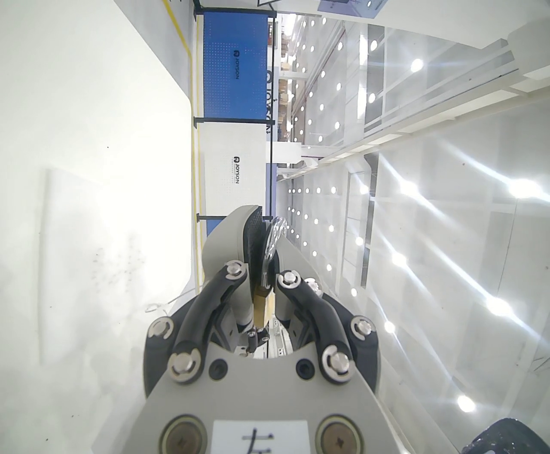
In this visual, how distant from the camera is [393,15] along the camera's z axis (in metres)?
2.32

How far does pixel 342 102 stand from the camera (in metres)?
7.63

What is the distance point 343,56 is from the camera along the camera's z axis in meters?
7.21

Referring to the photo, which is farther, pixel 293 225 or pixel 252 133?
pixel 293 225

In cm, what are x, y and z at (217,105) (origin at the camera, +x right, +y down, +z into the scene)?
(-72.1, -173.4, 289.5)

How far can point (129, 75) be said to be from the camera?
304 millimetres

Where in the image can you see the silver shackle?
(273, 233)

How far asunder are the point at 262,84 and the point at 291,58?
811.2cm

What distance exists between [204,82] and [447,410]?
31.428 ft

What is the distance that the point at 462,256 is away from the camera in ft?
16.61

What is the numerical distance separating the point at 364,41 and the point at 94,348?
29.346 feet

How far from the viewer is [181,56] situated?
226.7cm

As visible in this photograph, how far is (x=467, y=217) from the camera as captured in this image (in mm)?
4948

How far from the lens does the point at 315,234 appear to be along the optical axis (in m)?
10.61

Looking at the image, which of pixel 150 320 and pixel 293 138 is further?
pixel 293 138

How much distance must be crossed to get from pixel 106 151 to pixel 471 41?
4.31m

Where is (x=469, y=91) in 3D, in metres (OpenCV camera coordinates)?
(4.177, -2.792, 3.823)

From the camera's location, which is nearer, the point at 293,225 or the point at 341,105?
the point at 341,105
